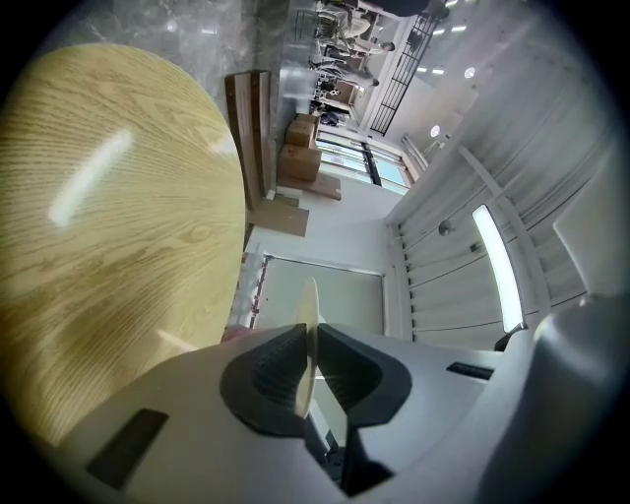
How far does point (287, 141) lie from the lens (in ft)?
6.756

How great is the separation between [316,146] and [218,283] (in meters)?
2.851

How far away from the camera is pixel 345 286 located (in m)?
2.118

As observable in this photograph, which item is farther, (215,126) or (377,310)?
(377,310)

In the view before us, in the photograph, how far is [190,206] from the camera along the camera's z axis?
17.5cm

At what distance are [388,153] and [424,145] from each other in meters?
1.541

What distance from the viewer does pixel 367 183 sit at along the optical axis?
3061 millimetres

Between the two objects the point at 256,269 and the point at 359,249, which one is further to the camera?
the point at 359,249

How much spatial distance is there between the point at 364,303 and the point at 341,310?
391mm

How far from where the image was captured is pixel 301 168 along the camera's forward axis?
213.3 cm

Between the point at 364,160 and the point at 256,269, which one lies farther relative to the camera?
the point at 364,160

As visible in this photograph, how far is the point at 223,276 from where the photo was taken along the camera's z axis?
340 millimetres

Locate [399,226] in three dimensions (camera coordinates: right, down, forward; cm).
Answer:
(163.3, -46.4, 251.7)

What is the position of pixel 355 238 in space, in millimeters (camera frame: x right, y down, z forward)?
(718, -212, 2351)

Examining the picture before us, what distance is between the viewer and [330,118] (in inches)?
162.33

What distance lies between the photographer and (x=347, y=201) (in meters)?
2.679

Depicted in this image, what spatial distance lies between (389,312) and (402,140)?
7.261 meters

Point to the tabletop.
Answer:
(98, 217)
